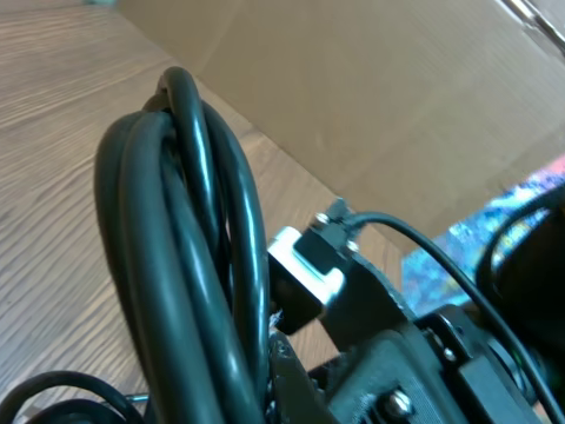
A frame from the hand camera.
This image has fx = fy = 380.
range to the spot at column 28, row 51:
51.4 centimetres
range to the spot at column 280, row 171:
74.0 centimetres
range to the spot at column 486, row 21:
59.2 centimetres
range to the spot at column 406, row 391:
11.8 centimetres
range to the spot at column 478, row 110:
65.9 centimetres
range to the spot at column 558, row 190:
17.0 centimetres
